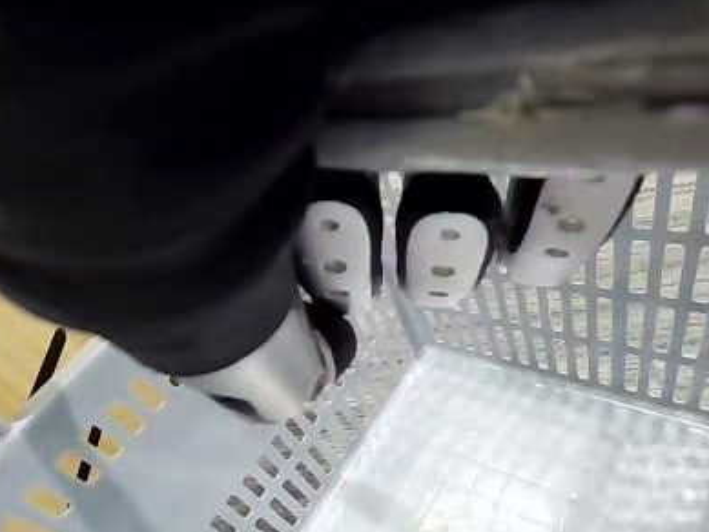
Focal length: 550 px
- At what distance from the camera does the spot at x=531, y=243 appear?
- 4.2 inches.
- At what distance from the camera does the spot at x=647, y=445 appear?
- 11.6 inches.
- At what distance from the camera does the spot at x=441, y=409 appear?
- 13.8 inches.
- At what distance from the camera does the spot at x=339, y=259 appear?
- 3.8 inches.
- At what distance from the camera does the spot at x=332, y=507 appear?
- 12.7 inches.
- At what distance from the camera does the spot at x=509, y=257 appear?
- 4.5 inches.
